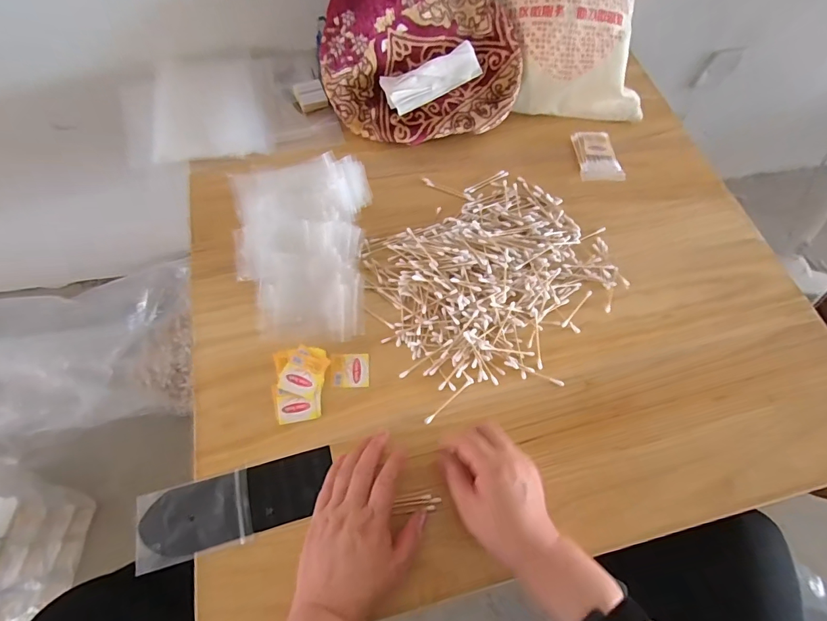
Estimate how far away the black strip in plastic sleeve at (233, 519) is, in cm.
42.3
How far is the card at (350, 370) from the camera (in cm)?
49.4
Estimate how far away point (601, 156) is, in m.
0.656
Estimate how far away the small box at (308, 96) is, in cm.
67.6
